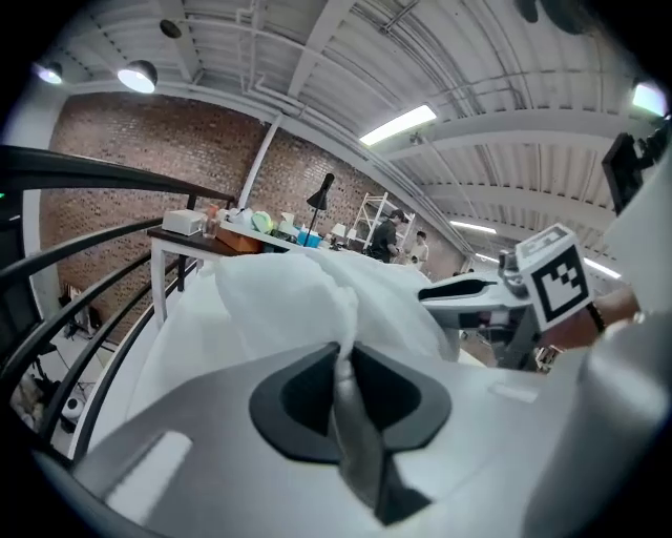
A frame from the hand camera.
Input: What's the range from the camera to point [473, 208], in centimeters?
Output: Depth: 267.9 cm.
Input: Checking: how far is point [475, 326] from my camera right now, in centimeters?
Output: That's 13.0 cm.
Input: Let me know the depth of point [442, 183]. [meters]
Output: About 3.036 m.
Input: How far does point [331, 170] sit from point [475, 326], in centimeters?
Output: ~319.1 cm
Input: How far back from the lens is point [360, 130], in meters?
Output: 2.393 m or so.
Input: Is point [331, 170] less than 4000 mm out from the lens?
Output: Yes
